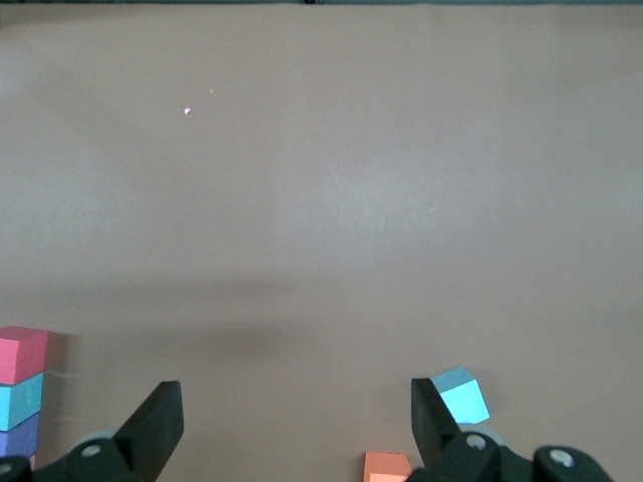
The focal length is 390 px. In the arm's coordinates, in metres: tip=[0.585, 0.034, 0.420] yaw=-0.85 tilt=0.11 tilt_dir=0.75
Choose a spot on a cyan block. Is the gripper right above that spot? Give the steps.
Cyan block: at (458, 389)
Spot straight below the gripper: (315, 280)
Gap right in the image: about 0.198 m
Gap up in the image: about -0.150 m
Image right, in the arm's axes = (cos(yaw), sin(yaw)) = (cos(-0.85), sin(-0.85)) = (0.660, -0.751)
Image up, in the arm's axes = (-sin(yaw), cos(yaw)) = (0.751, 0.660)
Move = gap right * image right + gap up * image up = 0.198 * (0.660, -0.751) + (-0.150) * (0.751, 0.660) = (0.018, -0.248) m
Goal = tip + move = (0.585, 0.034) + (0.018, -0.248) = (0.603, -0.214) m
Distance to move = sqrt(0.018^2 + (-0.248)^2) = 0.249 m
Lined up (within 0.02 m)? 0.249 >= 0.02, so no
